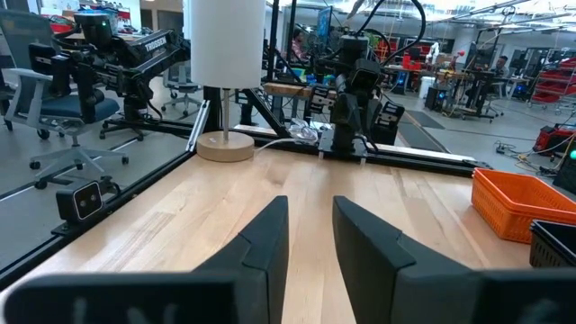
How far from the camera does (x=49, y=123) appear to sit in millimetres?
2114

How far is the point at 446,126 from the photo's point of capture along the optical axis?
4.33 m

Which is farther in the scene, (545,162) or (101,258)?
(545,162)

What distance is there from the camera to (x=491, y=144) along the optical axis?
3.62 meters

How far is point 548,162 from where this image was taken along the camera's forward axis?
3279 millimetres

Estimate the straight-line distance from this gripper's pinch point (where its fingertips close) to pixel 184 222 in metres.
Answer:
0.37

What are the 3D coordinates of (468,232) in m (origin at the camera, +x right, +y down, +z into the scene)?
(0.303, 0.117, 0.482)

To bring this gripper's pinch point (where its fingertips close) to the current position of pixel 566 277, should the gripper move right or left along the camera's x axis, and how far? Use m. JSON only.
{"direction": "right", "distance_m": 0.024}

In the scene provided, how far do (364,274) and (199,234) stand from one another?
0.37 metres

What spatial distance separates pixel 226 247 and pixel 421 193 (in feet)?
2.04

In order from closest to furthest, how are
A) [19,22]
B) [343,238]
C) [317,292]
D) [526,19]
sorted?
[343,238]
[317,292]
[19,22]
[526,19]

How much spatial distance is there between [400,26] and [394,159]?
13.180 ft

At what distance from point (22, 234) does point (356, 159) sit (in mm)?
1914

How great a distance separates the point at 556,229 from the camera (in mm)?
406

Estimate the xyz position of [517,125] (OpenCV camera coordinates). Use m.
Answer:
(3.778, -0.607, 4.709)

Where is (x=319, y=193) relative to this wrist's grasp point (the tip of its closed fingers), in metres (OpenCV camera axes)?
(0.054, 0.042, 0.456)

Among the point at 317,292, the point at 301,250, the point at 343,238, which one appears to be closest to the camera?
the point at 343,238

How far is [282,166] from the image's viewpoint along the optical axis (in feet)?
2.22

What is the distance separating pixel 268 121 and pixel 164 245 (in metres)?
0.49

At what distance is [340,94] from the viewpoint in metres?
0.60

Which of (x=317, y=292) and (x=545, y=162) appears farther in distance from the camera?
(x=545, y=162)

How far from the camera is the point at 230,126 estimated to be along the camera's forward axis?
0.87 metres

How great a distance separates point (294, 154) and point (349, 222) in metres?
0.68

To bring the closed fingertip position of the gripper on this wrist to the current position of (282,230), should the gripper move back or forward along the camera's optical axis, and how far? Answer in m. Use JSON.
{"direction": "back", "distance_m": 0.032}

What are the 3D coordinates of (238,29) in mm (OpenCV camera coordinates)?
(-99, -271, 589)

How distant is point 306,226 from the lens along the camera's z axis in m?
0.46

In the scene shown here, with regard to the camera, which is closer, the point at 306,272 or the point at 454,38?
the point at 306,272
